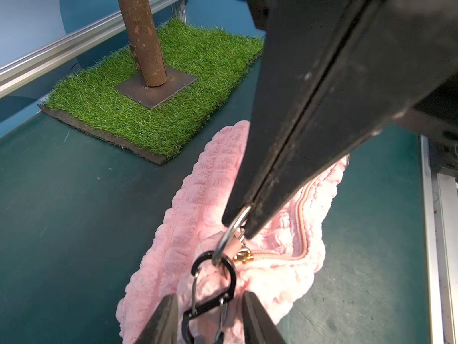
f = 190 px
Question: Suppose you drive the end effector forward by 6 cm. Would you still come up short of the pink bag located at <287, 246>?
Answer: No

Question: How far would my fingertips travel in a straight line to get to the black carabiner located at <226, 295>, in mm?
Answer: That's about 13 mm.

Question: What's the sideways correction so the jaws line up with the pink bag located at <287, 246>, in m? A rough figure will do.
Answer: Estimate: 0.05 m to the right.

